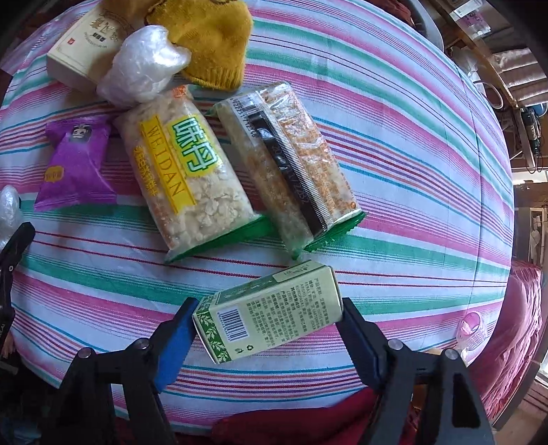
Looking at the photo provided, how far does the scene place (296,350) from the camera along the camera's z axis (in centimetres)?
12.7

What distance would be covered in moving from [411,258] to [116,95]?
236 millimetres

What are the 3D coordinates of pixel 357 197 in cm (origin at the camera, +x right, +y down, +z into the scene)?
(5.7, -1.7, 14.0)

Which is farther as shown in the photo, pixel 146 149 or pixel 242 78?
pixel 242 78

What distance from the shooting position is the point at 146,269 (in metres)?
0.110

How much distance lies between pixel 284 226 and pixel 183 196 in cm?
5.4

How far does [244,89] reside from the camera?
0.410 ft

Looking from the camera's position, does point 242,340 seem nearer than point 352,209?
Yes

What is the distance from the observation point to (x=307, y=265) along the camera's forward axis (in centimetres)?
11.0

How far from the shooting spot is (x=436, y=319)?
16.0 centimetres

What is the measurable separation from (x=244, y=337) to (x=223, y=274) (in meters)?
0.042

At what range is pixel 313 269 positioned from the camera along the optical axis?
0.318 feet

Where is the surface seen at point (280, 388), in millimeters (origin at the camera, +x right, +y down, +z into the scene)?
(6, 121, 124)

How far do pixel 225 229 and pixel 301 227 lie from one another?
38 millimetres

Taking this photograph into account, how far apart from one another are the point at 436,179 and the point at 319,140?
0.447 feet

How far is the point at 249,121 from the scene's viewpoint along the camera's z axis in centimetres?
10.7

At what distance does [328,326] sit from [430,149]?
0.185 m

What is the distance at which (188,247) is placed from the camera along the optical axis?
0.101 meters

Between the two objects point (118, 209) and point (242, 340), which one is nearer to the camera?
point (242, 340)

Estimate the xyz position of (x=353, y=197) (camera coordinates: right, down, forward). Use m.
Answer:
(0.046, -0.015, 0.119)

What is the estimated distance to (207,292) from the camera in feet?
0.385
